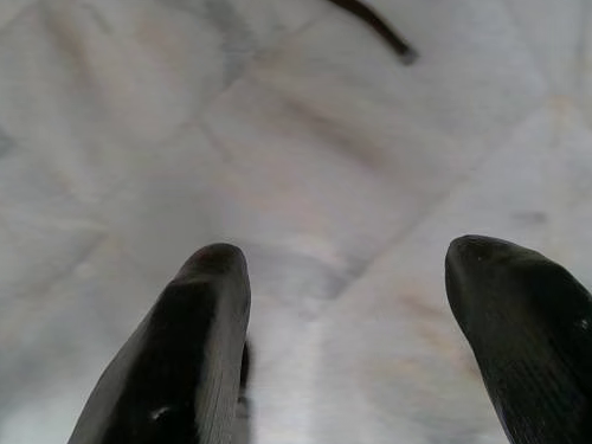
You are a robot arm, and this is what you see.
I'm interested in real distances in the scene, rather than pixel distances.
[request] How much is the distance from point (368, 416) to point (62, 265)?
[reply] 450 mm
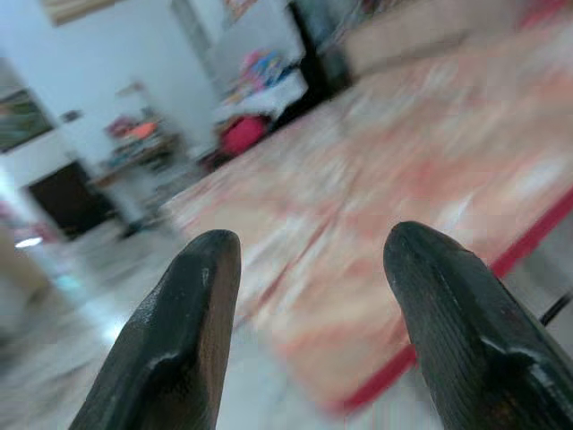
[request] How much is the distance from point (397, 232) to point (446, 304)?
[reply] 23 mm
